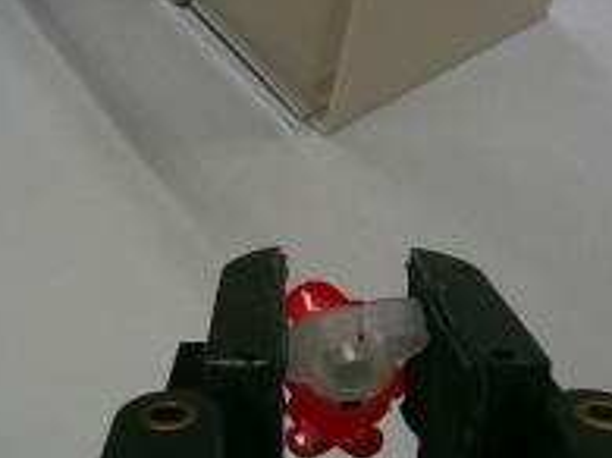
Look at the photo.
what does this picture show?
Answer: a black two-jaw gripper is around a small red and clear plastic object above a pale surface, with a beige box-like thing further off.
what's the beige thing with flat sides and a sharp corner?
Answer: it looks like part of a beige box or open container, cut off by the top of the photo.
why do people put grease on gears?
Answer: grease cuts down friction and wear so the gears run smoothly and last longer.
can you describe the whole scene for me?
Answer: two black gripper jaws reach in from the bottom, with a small shiny red and clear plastic object between them. below is a plain whitish-grey surface with some soft shadows. a beige box-like object sits at the top, partly out of view.
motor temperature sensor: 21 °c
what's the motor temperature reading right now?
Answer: the motor temperature reads 21 °c.
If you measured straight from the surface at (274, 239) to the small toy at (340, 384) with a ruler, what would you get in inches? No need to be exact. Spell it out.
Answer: six inches
